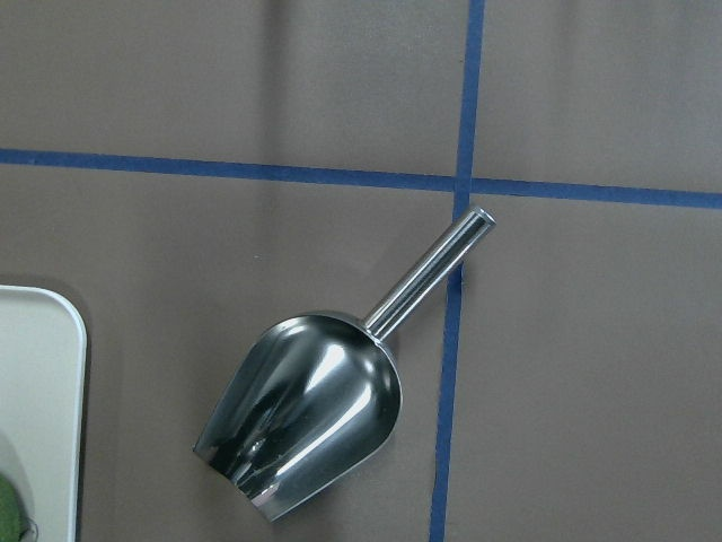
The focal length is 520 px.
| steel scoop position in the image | (304, 418) |
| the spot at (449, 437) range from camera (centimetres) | 34.8 |
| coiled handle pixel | No coiled handle visible |
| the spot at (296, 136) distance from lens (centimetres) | 34.6 |
